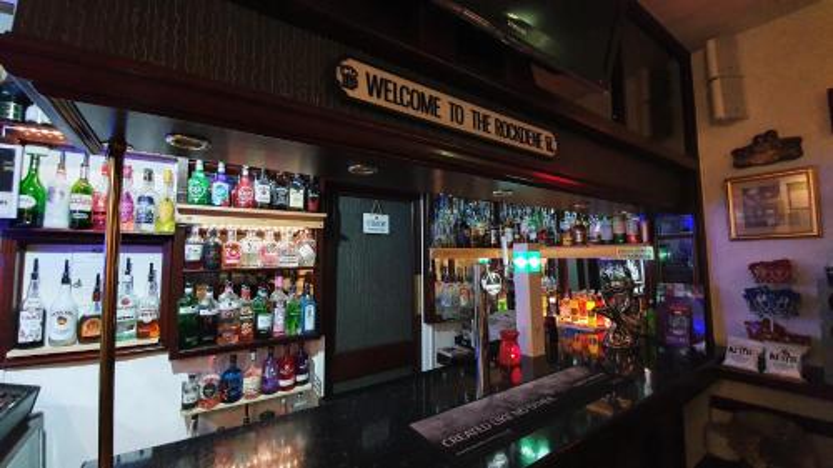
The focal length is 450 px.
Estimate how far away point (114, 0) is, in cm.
81.5
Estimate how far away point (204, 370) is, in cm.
233.5
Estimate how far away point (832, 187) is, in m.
1.92
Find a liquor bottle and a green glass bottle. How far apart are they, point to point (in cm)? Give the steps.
Liquor bottle: at (32, 315), depth ≈ 193.7 cm
Green glass bottle: at (32, 197), depth ≈ 191.9 cm
Offset across the image ≈ 51.3 cm
Depth offset = 193.7 - 191.9 = 1.8 cm
Total distance = √(offset across the image² + depth offset²) = √(51.3² + 1.8²) = 51.3 cm
